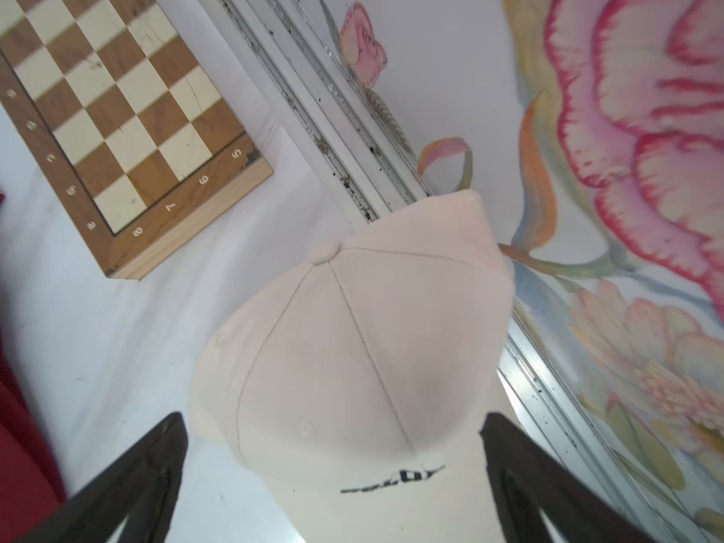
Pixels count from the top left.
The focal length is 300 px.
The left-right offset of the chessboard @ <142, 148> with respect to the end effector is 12.2 cm left.
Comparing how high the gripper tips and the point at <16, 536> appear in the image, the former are higher.
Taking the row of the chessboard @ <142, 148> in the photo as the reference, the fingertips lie below it.
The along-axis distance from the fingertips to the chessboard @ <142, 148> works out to 13.8 cm.
